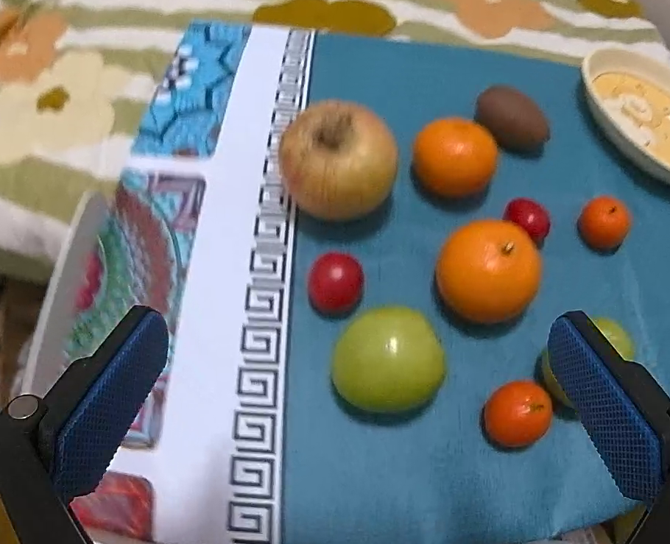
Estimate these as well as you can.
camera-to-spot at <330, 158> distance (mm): 245
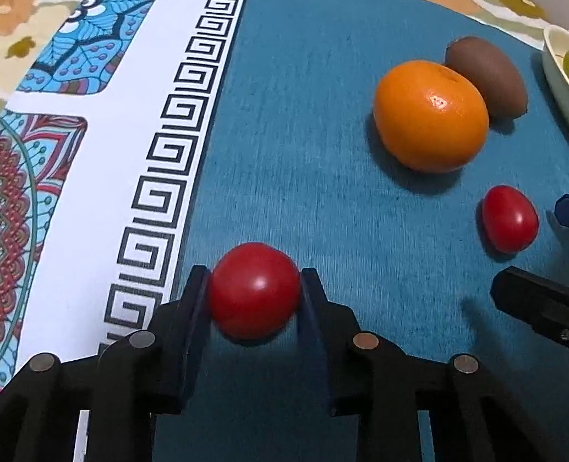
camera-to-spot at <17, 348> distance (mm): 104
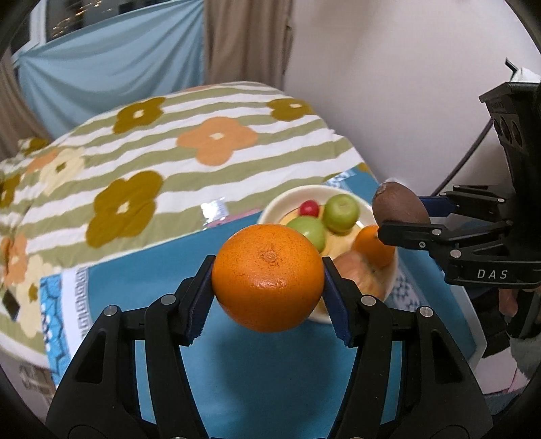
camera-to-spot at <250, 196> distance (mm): 578
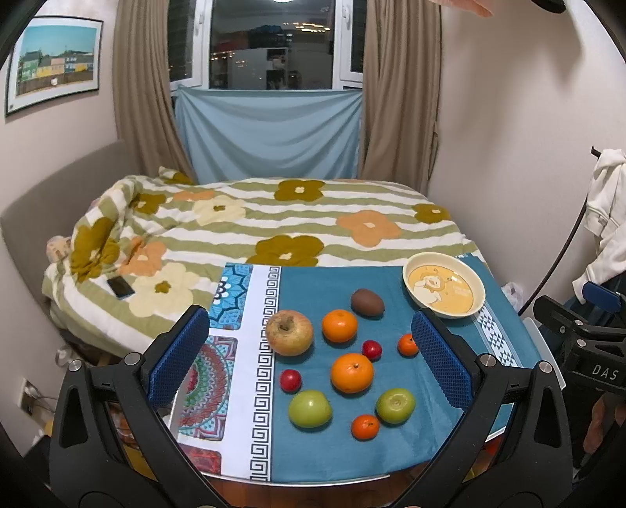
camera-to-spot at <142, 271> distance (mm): 744
